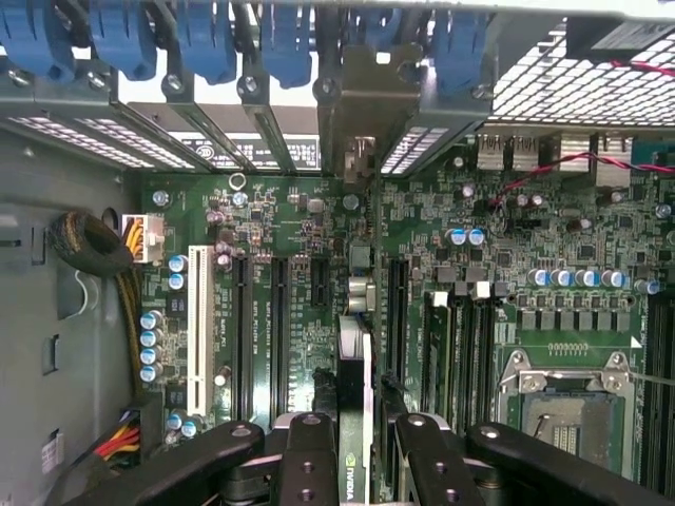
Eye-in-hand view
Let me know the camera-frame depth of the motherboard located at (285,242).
220 millimetres, roughly.
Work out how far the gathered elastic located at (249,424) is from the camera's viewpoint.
The camera can't see the gathered elastic from here.
